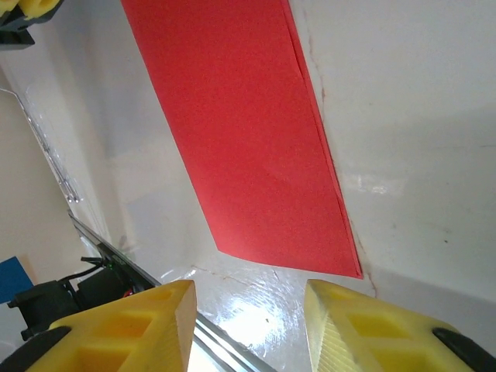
Along the tool axis, the red paper sheet at 225,61 sits beyond the tool tip by 0.069 meters.
With respect to the fingers, the red paper sheet at 225,61 is located on the left.
On the wrist cam picture, the red paper sheet at 225,61 is away from where the fingers aim, vertically, by 0.062 meters up.
